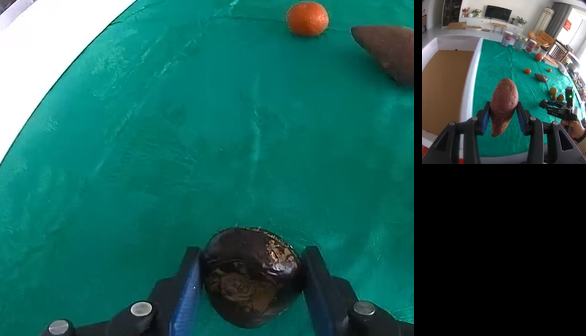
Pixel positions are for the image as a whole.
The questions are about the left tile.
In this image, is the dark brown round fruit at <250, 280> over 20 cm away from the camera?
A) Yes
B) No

B)

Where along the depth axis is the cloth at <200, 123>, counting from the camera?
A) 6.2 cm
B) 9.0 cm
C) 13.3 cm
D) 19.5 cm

D)

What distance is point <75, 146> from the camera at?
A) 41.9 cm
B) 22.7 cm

B)

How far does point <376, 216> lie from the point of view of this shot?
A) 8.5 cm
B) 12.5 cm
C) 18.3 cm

B)

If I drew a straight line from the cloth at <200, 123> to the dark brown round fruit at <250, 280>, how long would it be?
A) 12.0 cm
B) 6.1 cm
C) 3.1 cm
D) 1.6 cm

A)

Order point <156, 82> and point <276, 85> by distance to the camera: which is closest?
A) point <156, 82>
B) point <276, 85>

B)

